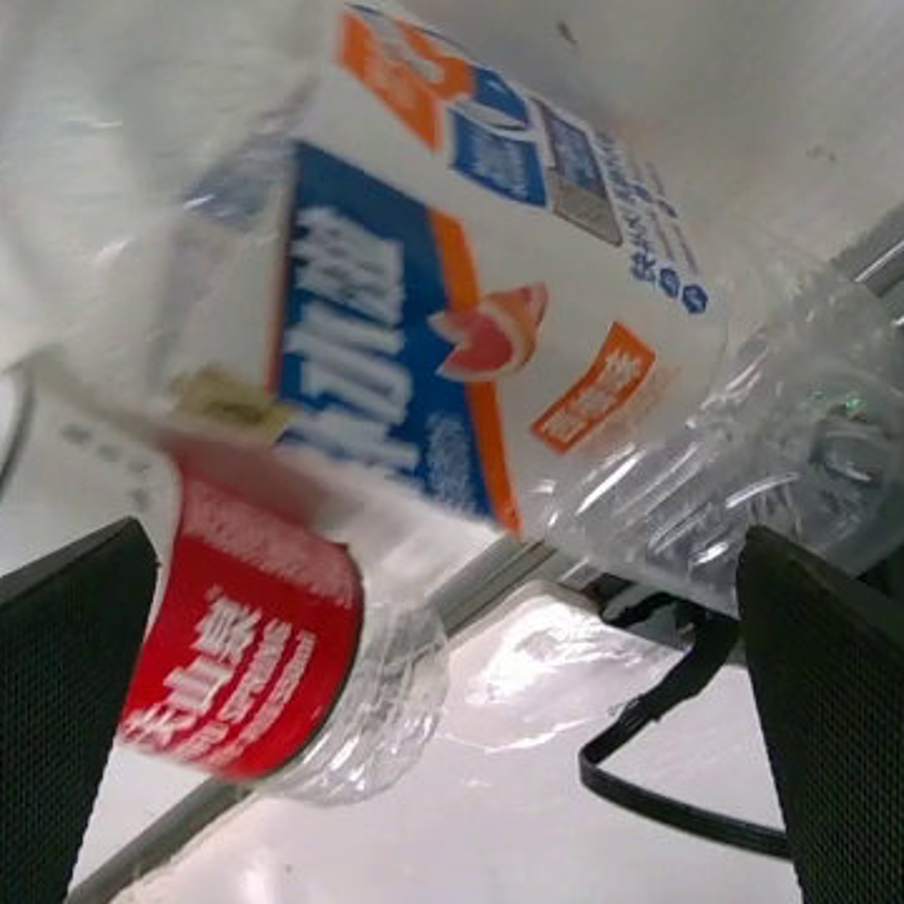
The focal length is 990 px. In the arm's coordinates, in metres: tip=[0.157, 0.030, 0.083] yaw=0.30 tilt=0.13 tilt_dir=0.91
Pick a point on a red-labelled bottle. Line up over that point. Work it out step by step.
Red-labelled bottle: at (247, 649)
Spot straight below the gripper: (436, 468)
Gap right in the image ~ -0.042 m
Gap up in the image ~ -0.067 m
Image right, in the arm's axes = (cos(yaw), sin(yaw)) = (cos(0.30), sin(0.30)) = (0.955, 0.296)
Image up, in the arm's axes = (-sin(yaw), cos(yaw)) = (-0.296, 0.955)
Move = gap right * image right + gap up * image up = -0.042 * (0.955, 0.296) + (-0.067) * (-0.296, 0.955) = (-0.020, -0.076) m
New position = tip + move = (0.157, 0.030) + (-0.020, -0.076) = (0.137, -0.046) m
Length of the move = sqrt((-0.020)**2 + (-0.076)**2) = 0.079 m
Lined up to begin with (within 0.02 m)? 0.079 >= 0.02, so no
